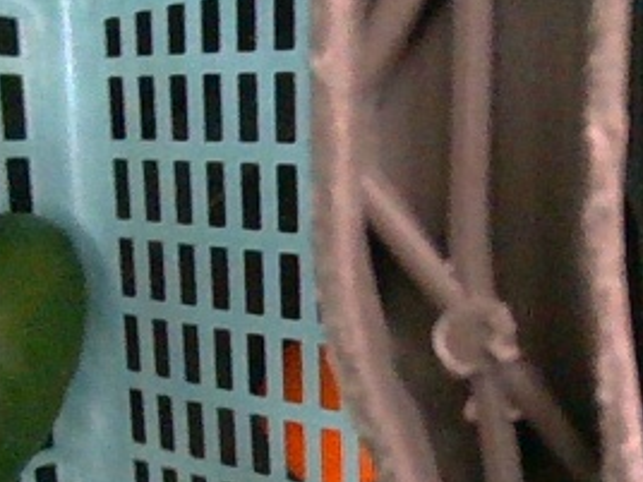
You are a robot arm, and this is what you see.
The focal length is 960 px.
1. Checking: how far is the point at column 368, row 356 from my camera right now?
It's 75 millimetres away.
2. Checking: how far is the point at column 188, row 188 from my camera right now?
It's 326 millimetres away.
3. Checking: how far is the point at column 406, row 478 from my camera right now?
It's 74 millimetres away.
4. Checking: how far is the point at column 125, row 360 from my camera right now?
It's 355 millimetres away.
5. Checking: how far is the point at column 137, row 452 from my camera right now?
It's 357 millimetres away.
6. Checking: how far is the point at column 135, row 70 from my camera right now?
It's 336 millimetres away.
